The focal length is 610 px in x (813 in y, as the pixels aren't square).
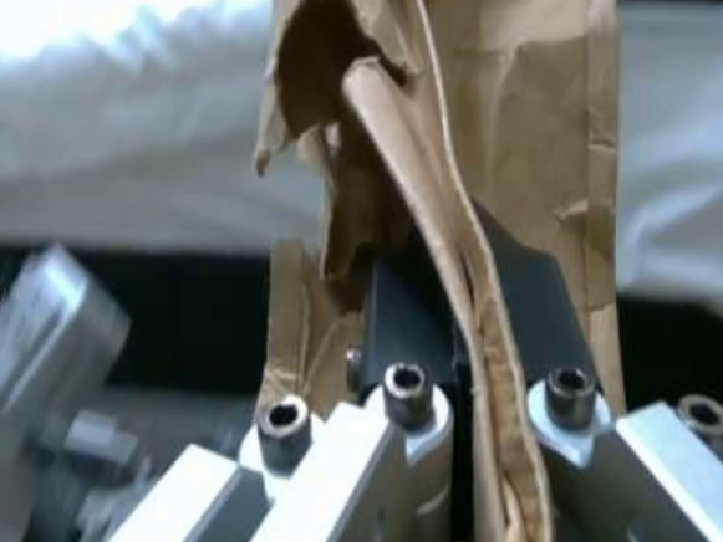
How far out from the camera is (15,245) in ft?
2.134

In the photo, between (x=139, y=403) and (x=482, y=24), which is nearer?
(x=482, y=24)

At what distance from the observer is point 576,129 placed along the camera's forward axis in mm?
148

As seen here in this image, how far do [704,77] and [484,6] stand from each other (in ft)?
1.469

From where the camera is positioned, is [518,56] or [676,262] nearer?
[518,56]

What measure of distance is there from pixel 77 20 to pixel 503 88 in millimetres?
495

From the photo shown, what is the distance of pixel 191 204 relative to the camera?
570mm

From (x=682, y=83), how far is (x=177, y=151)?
1.466ft

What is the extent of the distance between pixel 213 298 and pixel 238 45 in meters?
0.211

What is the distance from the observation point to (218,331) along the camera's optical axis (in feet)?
2.089

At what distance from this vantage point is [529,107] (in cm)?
14.9

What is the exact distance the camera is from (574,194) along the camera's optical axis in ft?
0.488

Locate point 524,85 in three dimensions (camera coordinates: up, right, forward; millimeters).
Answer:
(35, 41, 149)

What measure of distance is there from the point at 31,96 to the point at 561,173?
531mm

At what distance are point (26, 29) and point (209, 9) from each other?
173 mm

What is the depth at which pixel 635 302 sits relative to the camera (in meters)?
0.570

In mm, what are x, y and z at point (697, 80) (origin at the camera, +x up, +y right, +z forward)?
(126, 295, 507)

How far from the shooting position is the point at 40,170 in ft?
1.873

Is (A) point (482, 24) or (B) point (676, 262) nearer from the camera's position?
(A) point (482, 24)

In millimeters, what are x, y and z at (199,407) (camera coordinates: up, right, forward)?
(-106, -166, 644)

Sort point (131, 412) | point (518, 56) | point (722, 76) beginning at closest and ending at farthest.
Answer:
1. point (518, 56)
2. point (722, 76)
3. point (131, 412)

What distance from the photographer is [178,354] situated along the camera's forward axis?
649 mm

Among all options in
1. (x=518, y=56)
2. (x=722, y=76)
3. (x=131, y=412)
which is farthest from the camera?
(x=131, y=412)
